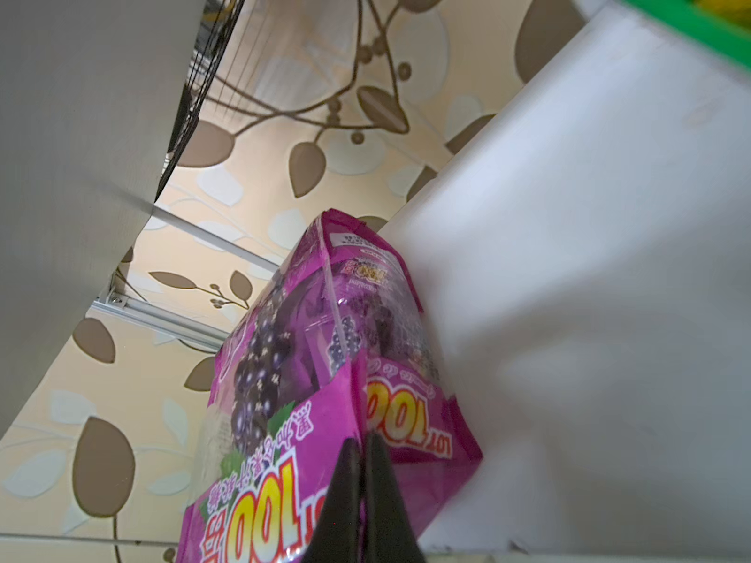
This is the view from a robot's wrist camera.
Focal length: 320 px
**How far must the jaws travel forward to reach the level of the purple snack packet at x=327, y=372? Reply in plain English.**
Projected onto the approach axis, the distance from the fingertips to the purple snack packet at x=327, y=372 comes to 0.027m.

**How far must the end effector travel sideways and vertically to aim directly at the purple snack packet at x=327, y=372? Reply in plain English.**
Getting the TCP in line with the purple snack packet at x=327, y=372 takes 0.011m to the left and 0.005m up.

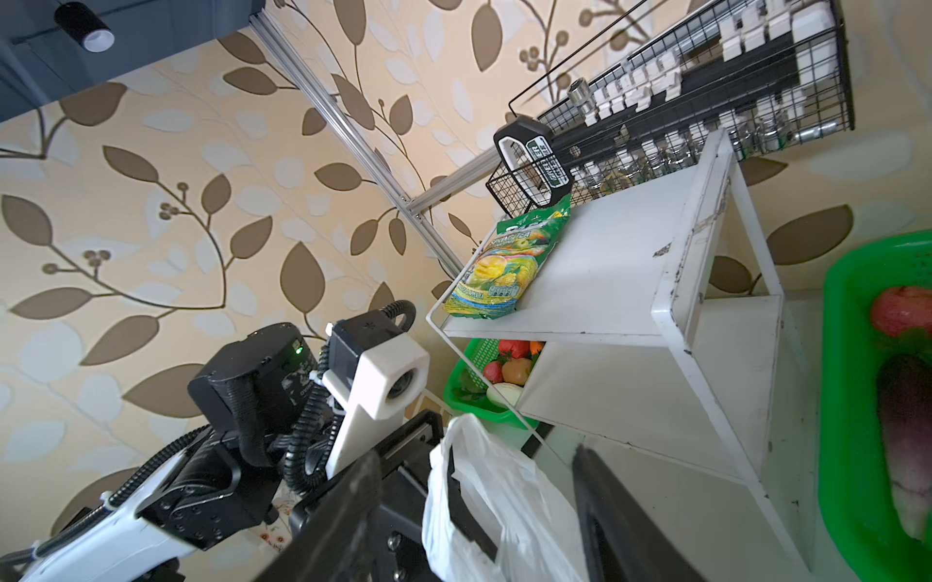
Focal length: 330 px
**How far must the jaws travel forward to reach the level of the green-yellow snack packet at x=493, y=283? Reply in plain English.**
Projected onto the approach axis, the distance from the fingertips to the green-yellow snack packet at x=493, y=283 comes to 0.257m.

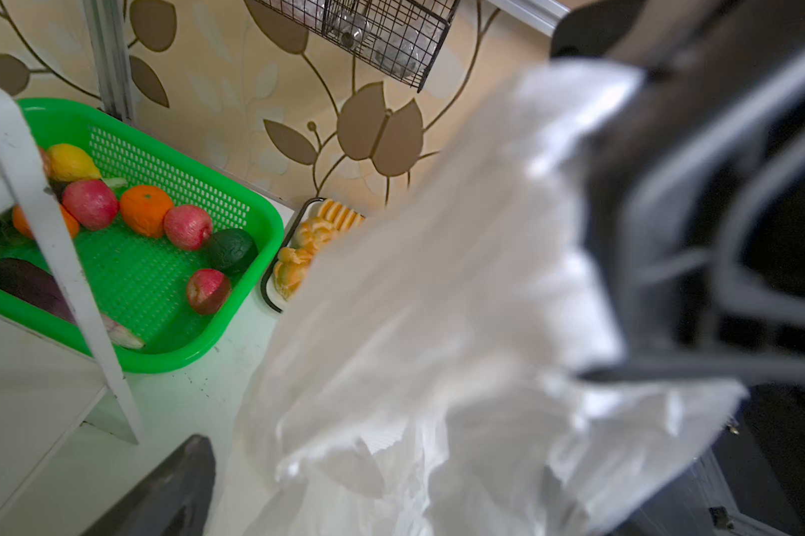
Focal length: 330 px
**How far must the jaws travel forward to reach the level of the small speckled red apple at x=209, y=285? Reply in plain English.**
Projected onto the approach axis, the distance from the fingertips to the small speckled red apple at x=209, y=285 comes to 0.303m.

